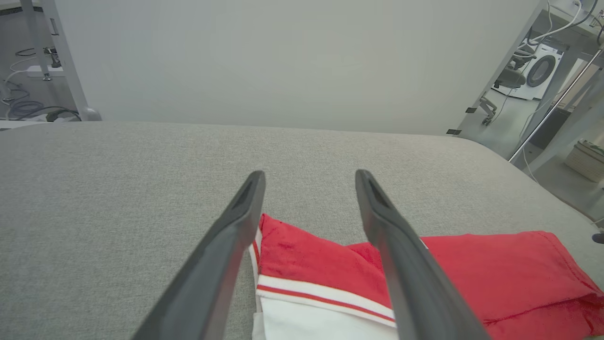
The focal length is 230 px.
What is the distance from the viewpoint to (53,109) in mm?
933

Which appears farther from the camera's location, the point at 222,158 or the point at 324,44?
the point at 324,44

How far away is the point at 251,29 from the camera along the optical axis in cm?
54.0

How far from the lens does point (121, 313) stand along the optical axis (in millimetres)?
177

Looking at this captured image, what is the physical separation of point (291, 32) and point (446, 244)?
541 millimetres

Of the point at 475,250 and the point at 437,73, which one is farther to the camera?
the point at 437,73

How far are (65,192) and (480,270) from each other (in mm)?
499

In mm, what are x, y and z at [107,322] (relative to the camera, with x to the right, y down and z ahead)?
(-153, 128, 171)

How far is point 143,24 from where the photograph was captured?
49.8 centimetres

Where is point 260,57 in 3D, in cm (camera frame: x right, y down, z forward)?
(-10.4, -26.3, 58.5)

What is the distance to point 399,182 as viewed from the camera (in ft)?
1.243

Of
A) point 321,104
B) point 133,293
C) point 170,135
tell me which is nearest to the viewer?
point 133,293

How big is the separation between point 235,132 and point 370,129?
0.508 metres

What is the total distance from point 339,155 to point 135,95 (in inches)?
22.03

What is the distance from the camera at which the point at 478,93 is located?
766mm

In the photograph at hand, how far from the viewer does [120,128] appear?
375mm

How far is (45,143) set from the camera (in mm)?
312

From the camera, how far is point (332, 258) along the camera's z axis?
226mm

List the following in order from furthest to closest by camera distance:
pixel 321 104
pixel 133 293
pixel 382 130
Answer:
pixel 382 130 > pixel 321 104 > pixel 133 293

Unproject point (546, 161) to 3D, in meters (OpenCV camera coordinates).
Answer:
(1.114, 0.002, 1.001)

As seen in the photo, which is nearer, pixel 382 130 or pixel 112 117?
pixel 112 117

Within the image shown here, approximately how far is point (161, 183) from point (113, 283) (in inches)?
4.80

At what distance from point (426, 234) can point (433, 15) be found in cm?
57.9
